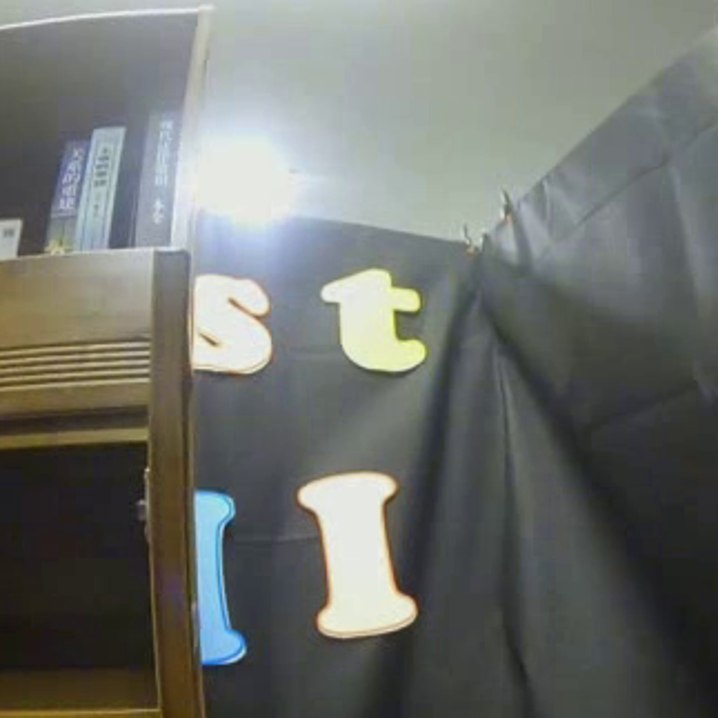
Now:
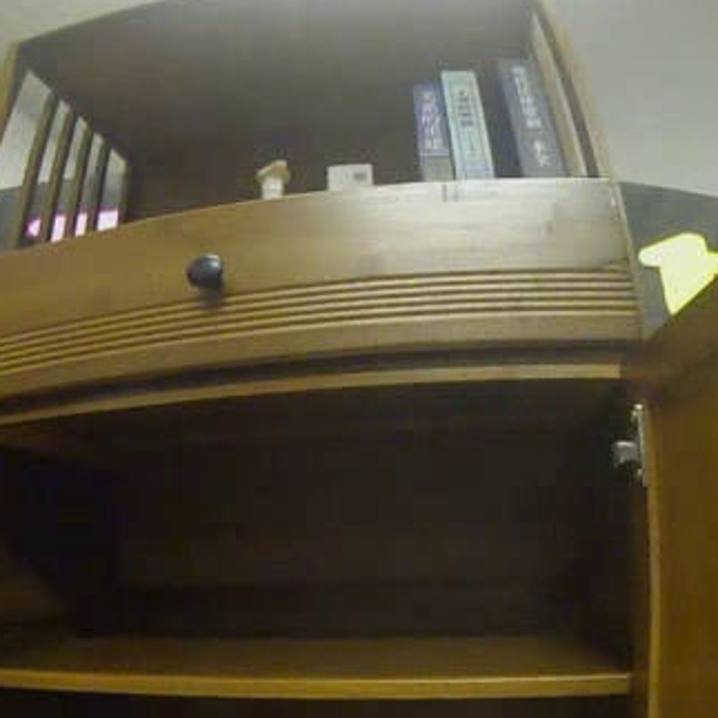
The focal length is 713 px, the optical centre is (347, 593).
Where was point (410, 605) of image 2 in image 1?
[32, 639]
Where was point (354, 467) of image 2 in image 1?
out of view
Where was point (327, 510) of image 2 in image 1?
out of view
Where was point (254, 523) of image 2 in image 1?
out of view
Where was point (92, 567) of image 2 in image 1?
out of view
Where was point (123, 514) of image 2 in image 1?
out of view
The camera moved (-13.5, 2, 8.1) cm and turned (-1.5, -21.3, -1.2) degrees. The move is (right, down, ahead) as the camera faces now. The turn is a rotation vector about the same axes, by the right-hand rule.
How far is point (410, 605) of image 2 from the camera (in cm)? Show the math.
In image 1: (32, 639)
Lens distortion: too large to triangulate
Depth by eye ≈ 80.5 cm
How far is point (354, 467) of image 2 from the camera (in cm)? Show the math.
In image 1: out of view, so can't triangulate
Depth by eye ≈ 80.0 cm
